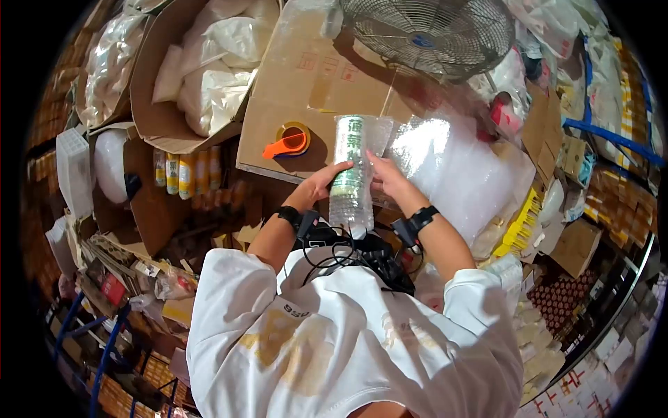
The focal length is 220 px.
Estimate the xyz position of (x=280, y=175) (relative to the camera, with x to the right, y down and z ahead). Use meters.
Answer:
(-0.244, -0.143, 0.726)

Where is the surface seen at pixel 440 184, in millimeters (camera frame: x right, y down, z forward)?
(315, -106, 686)

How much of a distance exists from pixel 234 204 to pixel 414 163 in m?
1.26

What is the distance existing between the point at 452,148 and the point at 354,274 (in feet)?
1.72

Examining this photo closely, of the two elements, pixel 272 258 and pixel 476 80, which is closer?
pixel 272 258

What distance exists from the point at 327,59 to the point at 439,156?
1.595 feet

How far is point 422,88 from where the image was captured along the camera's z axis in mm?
644

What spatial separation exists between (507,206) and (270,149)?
94.9 cm

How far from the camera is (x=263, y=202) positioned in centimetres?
132.5

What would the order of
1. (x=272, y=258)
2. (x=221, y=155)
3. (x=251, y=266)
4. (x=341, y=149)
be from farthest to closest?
(x=221, y=155) > (x=341, y=149) > (x=272, y=258) > (x=251, y=266)

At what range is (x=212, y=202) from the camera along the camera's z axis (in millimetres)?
1228

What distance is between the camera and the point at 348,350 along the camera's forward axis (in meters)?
0.23

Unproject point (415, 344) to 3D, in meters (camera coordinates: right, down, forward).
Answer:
(0.093, 0.181, 0.251)

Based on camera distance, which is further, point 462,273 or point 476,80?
point 476,80

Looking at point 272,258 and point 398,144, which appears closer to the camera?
point 272,258

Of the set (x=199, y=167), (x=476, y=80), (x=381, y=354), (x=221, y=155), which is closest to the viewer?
(x=381, y=354)

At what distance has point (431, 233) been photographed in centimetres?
41.7

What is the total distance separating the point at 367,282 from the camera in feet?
1.35

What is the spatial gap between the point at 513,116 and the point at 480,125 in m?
0.22

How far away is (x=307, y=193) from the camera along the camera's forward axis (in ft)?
1.67

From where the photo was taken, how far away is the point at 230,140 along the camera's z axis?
0.94 metres

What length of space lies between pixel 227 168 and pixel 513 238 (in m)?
1.65

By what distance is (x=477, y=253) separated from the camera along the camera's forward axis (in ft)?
2.98
